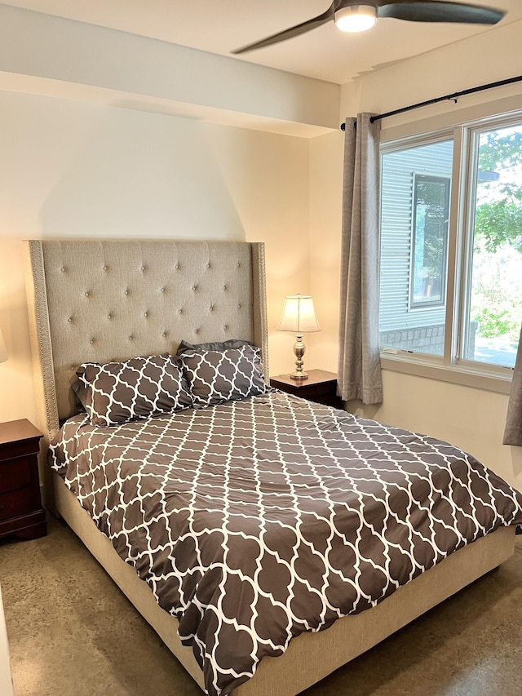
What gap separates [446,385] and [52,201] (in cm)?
268

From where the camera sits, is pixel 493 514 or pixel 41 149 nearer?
pixel 493 514

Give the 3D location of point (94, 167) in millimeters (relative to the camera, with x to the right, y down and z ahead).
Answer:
(-1013, -1095, 3316)

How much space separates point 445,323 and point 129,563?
2367 mm

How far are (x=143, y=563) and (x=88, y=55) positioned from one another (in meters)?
2.53

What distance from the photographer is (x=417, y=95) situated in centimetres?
344

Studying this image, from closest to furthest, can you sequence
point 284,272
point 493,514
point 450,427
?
point 493,514 → point 450,427 → point 284,272

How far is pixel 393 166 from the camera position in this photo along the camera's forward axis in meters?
3.77

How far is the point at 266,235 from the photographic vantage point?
13.6 ft

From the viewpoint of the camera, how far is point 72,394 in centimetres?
327

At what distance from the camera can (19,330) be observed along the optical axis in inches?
125

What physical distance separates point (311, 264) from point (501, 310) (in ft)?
5.36

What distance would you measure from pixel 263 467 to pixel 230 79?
7.94 feet

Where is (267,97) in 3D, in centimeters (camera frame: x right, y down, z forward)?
(4, -164, 358)

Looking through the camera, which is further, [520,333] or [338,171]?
[338,171]

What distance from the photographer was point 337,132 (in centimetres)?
405

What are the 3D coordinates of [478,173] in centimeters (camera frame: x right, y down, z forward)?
(130, -104, 327)

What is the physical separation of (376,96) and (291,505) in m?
2.92

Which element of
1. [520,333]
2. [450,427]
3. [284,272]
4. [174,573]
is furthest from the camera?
[284,272]

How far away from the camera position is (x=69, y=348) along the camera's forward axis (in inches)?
128

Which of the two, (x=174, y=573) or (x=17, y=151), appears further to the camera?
(x=17, y=151)

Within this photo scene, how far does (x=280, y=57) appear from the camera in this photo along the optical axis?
11.0ft

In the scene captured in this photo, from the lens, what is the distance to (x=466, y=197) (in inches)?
130
